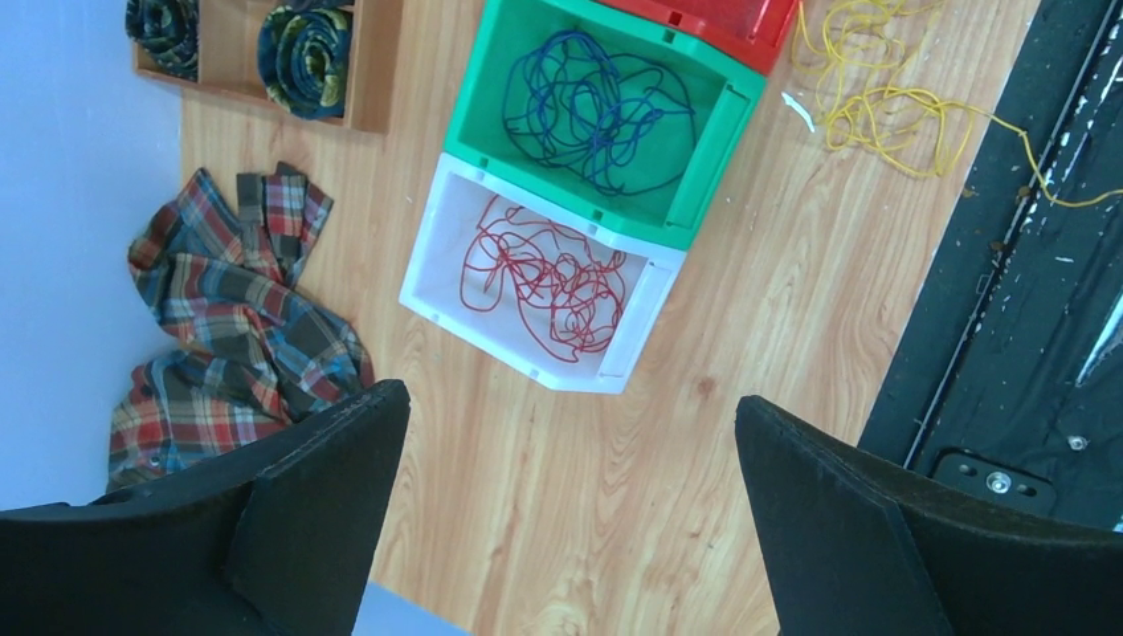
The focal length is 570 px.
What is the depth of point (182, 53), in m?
0.505
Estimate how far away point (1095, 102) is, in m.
0.328
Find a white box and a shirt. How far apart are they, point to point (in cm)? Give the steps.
White box: pixel (465, 188), depth ~ 42.3 cm
Shirt: pixel (270, 361), depth ~ 58.2 cm
Gap in the image plane ~ 26.8 cm
Depth gap = 58.2 - 42.3 = 15.9 cm
Total distance = sqrt(gap in the image plane**2 + depth gap**2) = sqrt(26.8**2 + 15.9**2) = 31.2 cm
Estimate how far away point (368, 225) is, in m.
0.533
